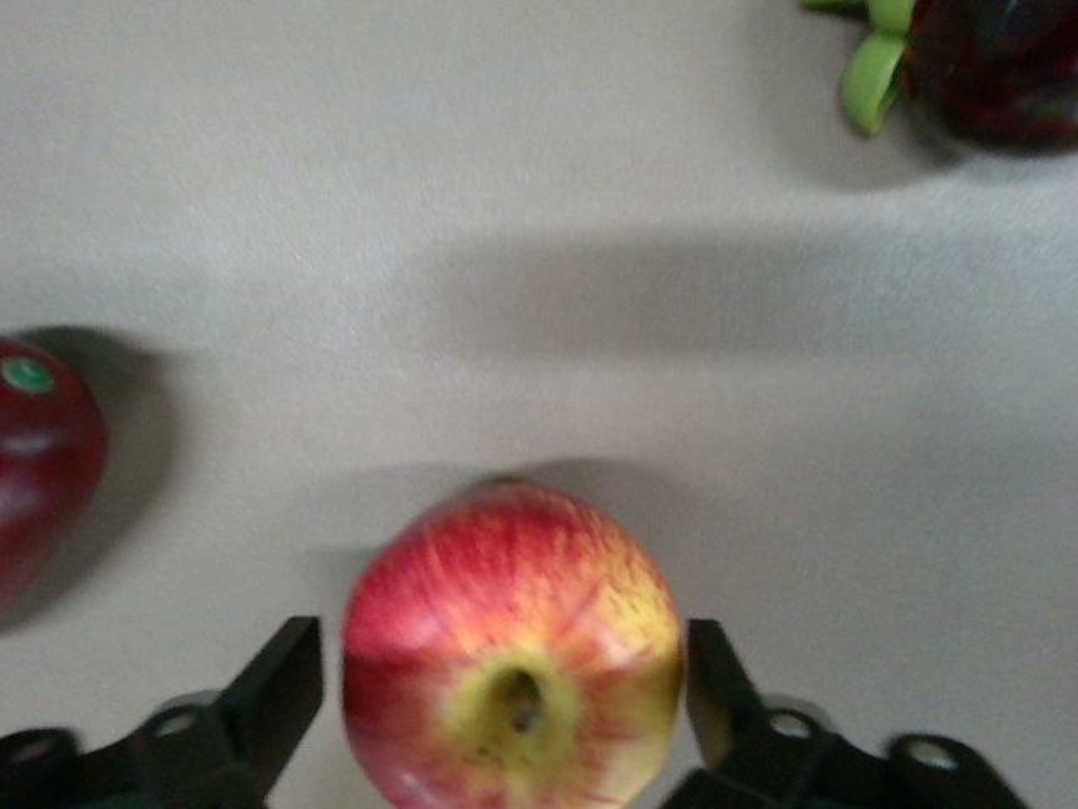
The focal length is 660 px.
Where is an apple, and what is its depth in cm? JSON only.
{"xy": [514, 661], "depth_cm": 12.0}
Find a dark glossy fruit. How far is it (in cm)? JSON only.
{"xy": [54, 442], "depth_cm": 14.2}
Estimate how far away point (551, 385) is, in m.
0.172
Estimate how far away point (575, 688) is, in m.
0.122
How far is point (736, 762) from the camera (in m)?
0.096
